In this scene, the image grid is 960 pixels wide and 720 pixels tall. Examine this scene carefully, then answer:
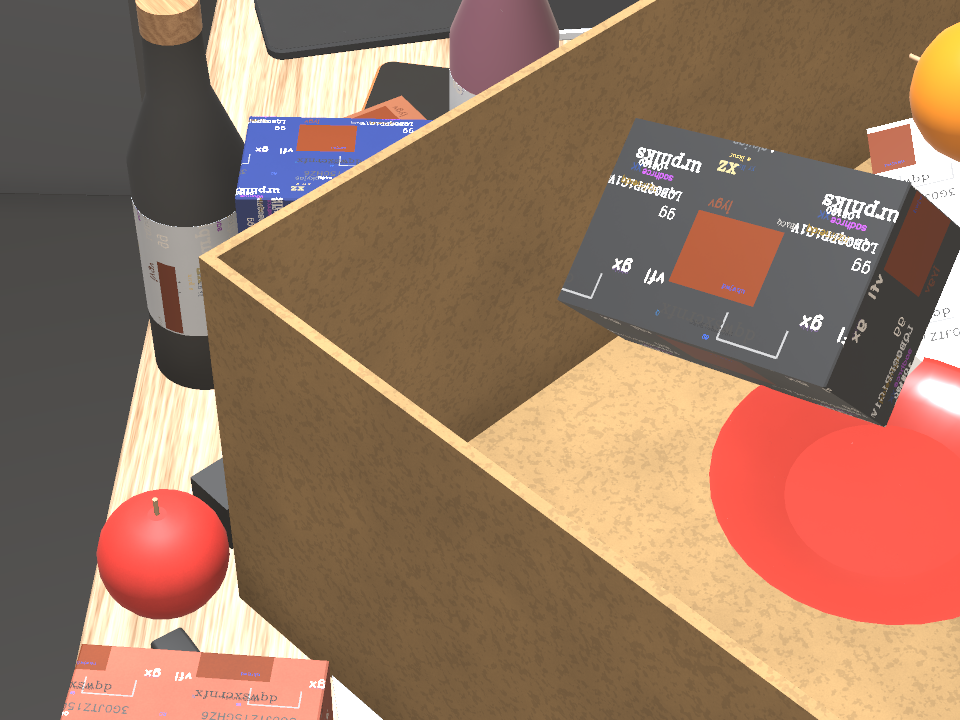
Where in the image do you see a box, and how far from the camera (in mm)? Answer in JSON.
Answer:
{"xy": [765, 266], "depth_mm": 847}

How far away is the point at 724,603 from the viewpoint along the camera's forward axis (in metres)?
0.947

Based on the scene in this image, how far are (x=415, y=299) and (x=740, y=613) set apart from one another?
0.220 metres

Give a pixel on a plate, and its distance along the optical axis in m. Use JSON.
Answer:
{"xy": [848, 500], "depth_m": 0.866}

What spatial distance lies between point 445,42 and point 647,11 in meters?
0.373

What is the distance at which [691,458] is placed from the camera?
3.334 feet

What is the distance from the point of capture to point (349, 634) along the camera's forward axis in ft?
2.873

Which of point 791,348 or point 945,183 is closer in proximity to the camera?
point 791,348

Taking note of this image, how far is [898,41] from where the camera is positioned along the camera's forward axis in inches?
45.20

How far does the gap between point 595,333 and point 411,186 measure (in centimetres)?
22.3

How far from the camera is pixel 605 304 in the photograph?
2.930 ft

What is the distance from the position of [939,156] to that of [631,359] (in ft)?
0.650

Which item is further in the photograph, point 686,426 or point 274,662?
point 686,426

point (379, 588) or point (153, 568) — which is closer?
point (379, 588)

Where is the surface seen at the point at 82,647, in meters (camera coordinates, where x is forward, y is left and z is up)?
(0.728, 0.149, -0.108)

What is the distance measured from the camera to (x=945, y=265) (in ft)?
2.804

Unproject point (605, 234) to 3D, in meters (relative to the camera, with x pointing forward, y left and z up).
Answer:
(0.906, -0.059, 0.059)

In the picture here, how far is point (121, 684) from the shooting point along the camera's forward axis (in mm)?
716

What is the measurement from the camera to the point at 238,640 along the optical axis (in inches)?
36.66
